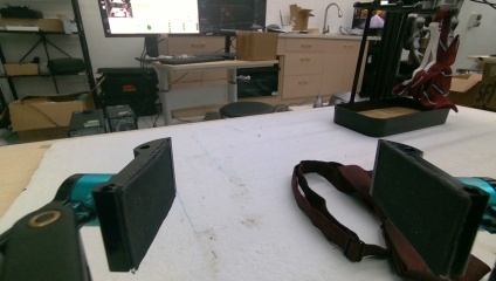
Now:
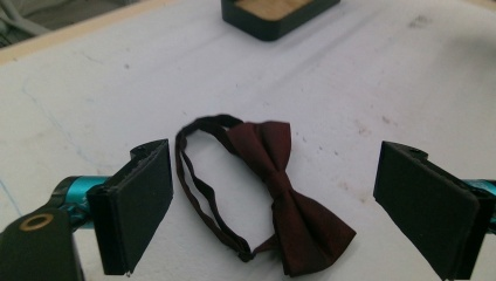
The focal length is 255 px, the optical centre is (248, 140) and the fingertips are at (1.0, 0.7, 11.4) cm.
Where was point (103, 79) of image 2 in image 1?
[242, 138]
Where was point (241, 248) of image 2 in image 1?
[350, 237]
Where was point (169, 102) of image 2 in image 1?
[288, 155]
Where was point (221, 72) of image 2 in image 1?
[332, 147]
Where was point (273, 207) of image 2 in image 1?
[383, 226]
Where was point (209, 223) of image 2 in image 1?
[315, 216]
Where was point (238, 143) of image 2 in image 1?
[348, 175]
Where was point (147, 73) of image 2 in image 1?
[273, 140]
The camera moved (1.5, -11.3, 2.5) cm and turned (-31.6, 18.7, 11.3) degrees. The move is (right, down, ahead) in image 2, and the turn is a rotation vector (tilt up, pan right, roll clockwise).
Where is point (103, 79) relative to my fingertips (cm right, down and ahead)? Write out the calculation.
In image 1: (242, 138)
Lens distortion: small
With the camera's turn undone = (242, 138) rotated by (31.6, -18.7, -11.3) degrees = (126, -15)
Parallax in y = -15 - 79 = -94 px
Pixels from centre = -15 - 140 = -155 px
Depth = (focal length × move down - pixels from centre × move ahead) / parallax = (255 × (-11.3) - (-155) × 2.5) / (-94) = (-2881.5 - (-387.5)) / (-94) = -2494 / (-94) = 26.5 cm
Right of the camera ≈ -15.2 cm
Down from the camera ≈ -6.5 cm
Offset = (right, down, depth) - fingertips = (-15.2, -6.5, 26.5) - (1.0, 0.7, 11.4) = (-16.2, -7.2, 15.1) cm
Between the fingers? no
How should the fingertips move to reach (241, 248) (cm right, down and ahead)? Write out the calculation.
In image 1: (350, 237)
Lens distortion: small
With the camera's turn undone = (350, 237) rotated by (31.6, -18.7, -11.3) degrees = (260, 78)
Parallax in y = 78 - 248 = -170 px
Pixels from centre = 78 - 140 = -62 px
Depth = (focal length × move down - pixels from centre × move ahead) / parallax = (255 × (-11.3) - (-62) × 2.5) / (-170) = (-2881.5 - (-155)) / (-170) = -2726.5 / (-170) = 16.0 cm
Right of the camera = (x - centre x) × depth / focal length = (241 - 248) × 16.0 / 255 = -0.4 cm
Down from the camera = (y - centre y) × depth / focal length = (248 - 140) × 16.0 / 255 = 6.8 cm
Offset = (right, down, depth) - fingertips = (-0.4, 6.8, 16.0) - (1.0, 0.7, 11.4) = (-1.4, 6.1, 4.6) cm
Between the fingers? no
